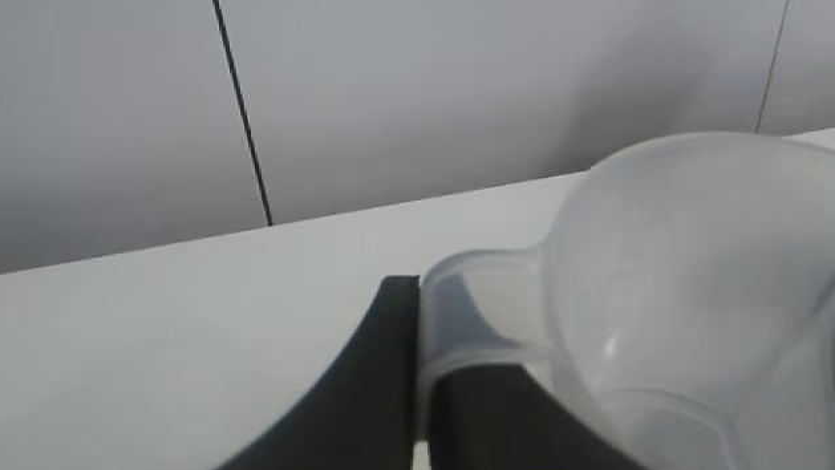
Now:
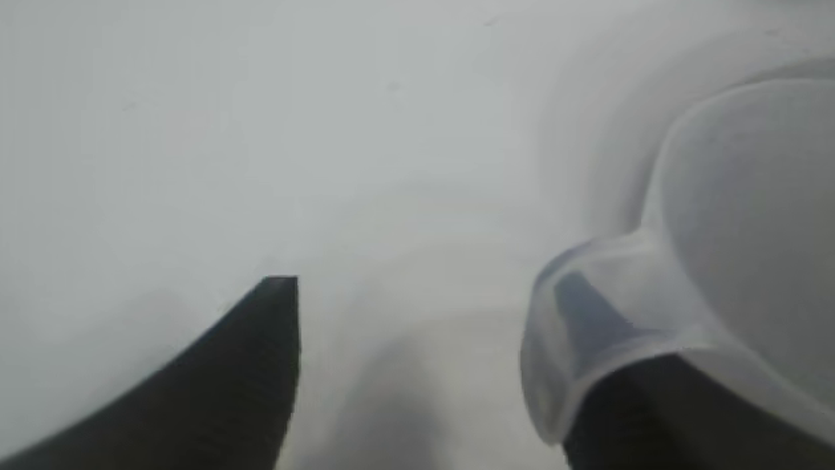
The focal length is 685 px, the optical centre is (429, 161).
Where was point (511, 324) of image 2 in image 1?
out of view
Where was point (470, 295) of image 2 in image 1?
out of view
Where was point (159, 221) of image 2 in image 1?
out of view
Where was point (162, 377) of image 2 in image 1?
on the gripper
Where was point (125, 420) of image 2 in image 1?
on the gripper
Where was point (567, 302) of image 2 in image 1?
on the gripper
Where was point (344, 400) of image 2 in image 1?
out of view
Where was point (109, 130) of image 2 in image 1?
[185, 427]
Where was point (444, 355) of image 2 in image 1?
out of view
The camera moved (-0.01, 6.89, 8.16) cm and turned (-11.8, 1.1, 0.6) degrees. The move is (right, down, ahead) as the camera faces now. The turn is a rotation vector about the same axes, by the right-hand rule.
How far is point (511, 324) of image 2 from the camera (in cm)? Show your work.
In image 1: out of view, so can't triangulate
Depth ≈ 18.6 cm
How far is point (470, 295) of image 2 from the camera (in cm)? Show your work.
In image 1: out of view, so can't triangulate
Depth ≈ 19.4 cm
